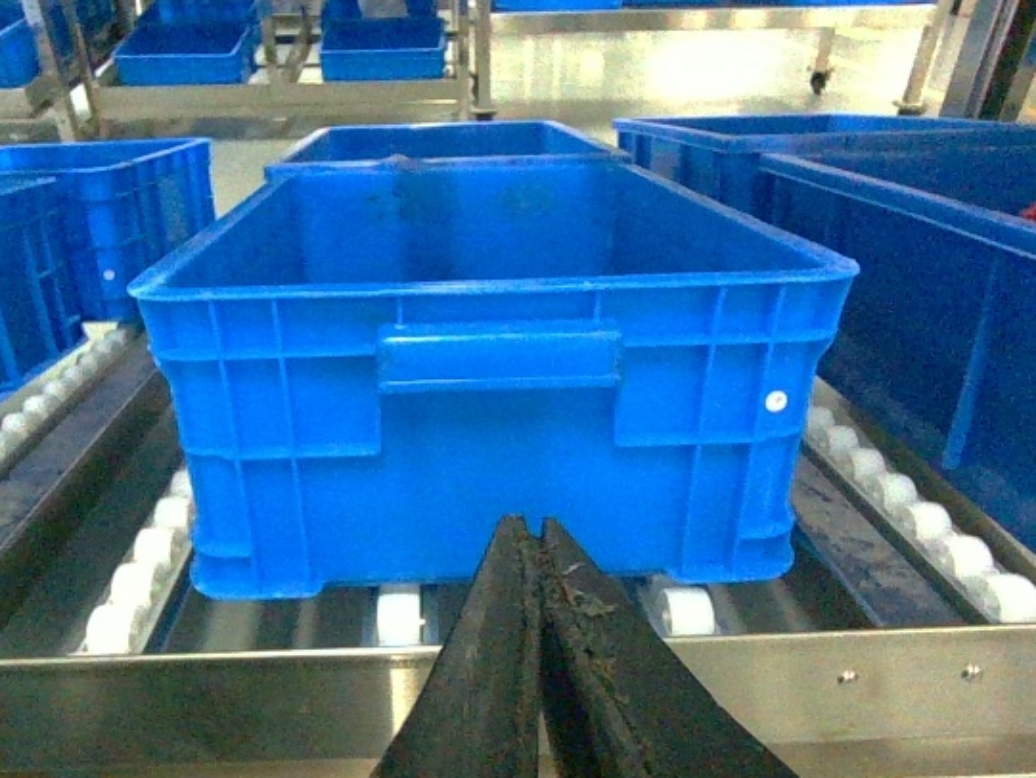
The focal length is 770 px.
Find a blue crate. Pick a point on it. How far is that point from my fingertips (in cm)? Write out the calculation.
Where the fingertips would meet: at (507, 591), depth ~ 10.1 cm
Blue crate: at (408, 353), depth ~ 32.9 cm
Ahead = object depth - fingertip depth = 32.9 - 10.1 = 22.8 cm
Right of the fingertips ~ -2.2 cm
Down from the fingertips ~ -5.0 cm
Distance = sqrt(ahead**2 + right**2 + down**2) = sqrt(22.8**2 + (-2.2)**2 + (-5.0)**2) = 23.4 cm
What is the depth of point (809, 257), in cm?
36.1
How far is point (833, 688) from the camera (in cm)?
36.2
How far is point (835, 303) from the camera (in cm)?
34.2
